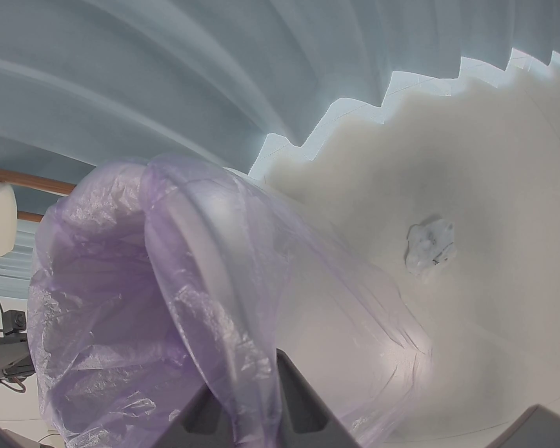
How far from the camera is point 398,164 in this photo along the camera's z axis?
424 millimetres

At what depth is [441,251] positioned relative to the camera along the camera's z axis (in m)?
0.277

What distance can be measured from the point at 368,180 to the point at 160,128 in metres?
0.461

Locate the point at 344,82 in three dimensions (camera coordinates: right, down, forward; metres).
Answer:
(0.156, -0.333, 0.424)

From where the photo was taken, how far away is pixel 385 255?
39.2 cm

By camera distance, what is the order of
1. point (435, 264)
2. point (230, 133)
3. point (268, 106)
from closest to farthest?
point (435, 264) < point (268, 106) < point (230, 133)

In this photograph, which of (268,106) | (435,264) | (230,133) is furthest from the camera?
(230,133)

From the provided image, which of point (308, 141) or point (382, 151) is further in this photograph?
point (308, 141)

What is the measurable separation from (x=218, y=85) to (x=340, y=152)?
0.329 meters

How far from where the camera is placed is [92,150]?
0.344 meters

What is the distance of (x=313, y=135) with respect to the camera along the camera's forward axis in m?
0.558

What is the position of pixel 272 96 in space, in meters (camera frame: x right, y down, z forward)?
(-0.009, -0.254, 0.374)

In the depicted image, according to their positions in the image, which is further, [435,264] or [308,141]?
[308,141]

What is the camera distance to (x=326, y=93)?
0.480 meters

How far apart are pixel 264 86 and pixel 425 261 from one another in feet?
1.384

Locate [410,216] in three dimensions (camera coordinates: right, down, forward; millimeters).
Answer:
(268, -21, 386)

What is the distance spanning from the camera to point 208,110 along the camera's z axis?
1.378ft

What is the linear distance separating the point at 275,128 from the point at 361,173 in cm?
23.2

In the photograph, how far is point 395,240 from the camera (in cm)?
38.9

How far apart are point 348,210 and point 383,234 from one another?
9.5 centimetres

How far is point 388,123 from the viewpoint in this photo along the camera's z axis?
1.493 ft

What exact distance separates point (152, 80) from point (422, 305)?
0.668 meters
